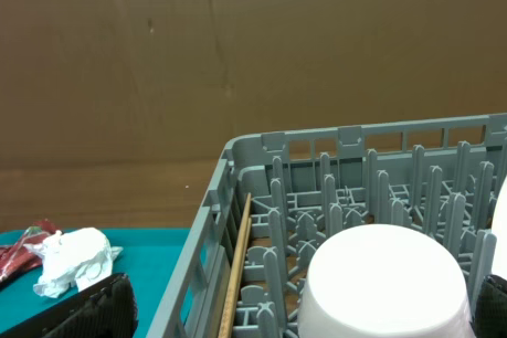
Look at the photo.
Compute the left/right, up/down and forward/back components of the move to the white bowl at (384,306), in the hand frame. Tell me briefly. 45 mm to the right, 85 mm down and 77 mm forward, relative to the hand.
